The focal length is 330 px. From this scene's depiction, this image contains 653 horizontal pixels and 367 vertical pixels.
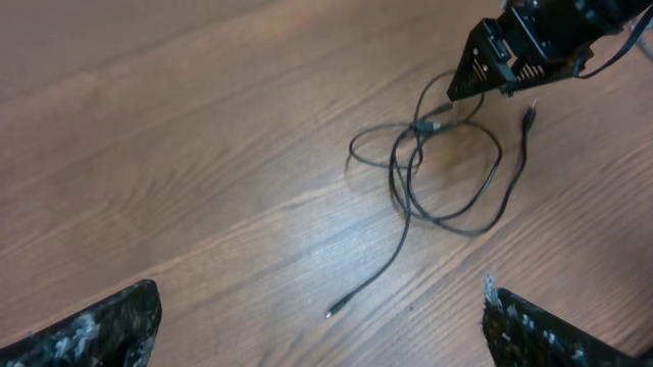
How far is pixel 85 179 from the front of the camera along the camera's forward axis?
484mm

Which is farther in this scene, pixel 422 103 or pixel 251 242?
pixel 422 103

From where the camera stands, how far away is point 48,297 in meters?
0.42

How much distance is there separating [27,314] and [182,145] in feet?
0.94

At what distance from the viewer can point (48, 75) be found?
553 mm

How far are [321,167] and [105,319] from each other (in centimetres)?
41.9

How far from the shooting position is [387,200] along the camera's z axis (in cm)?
46.6

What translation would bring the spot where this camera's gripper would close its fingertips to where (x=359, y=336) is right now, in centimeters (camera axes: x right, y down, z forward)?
(4.0, 15.2, 30.6)

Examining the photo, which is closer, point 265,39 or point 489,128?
point 489,128

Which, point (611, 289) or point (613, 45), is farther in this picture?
point (613, 45)

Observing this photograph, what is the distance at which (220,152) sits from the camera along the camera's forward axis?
0.50 meters

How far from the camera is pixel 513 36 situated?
31.7 cm

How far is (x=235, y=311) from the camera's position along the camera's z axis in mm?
413

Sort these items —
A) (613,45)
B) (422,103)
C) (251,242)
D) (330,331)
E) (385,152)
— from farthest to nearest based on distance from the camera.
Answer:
(613,45) → (422,103) → (385,152) → (251,242) → (330,331)

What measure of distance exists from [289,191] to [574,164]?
419mm

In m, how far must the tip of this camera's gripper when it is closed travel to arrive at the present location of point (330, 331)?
0.34

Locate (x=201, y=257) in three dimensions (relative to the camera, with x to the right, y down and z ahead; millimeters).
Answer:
(-168, 97, 439)

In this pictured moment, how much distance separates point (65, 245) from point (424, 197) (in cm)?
49.8

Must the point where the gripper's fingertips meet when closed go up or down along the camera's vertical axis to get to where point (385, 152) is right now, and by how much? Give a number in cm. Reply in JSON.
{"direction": "up", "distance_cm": 8.1}

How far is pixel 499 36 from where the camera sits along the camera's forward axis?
0.32 meters

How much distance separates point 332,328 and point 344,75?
384mm

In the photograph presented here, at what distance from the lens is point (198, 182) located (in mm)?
479

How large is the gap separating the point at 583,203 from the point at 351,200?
0.33 meters

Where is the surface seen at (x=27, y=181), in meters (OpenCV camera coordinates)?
(-0.443, -0.003, 0.484)

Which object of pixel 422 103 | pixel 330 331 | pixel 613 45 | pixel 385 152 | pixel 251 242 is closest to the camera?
pixel 330 331

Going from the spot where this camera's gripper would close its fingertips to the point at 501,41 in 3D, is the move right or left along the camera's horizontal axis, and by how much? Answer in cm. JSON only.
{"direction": "right", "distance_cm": 17.1}

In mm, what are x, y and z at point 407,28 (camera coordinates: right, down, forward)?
(141, -277, 585)
